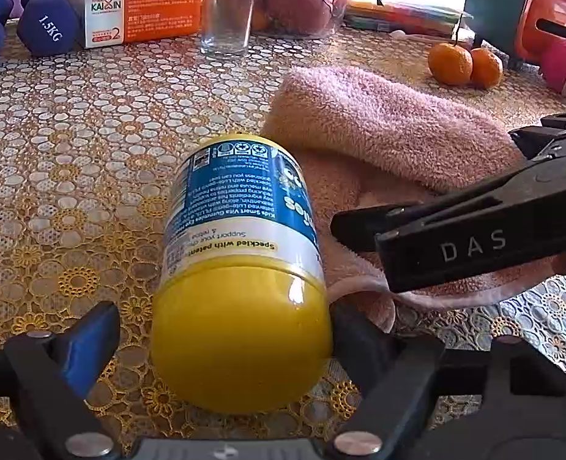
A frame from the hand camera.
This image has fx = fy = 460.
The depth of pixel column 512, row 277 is 191 millimeters.
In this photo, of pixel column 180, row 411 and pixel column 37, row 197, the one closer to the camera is pixel column 180, row 411.
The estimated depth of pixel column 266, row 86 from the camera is 384 millimeters.
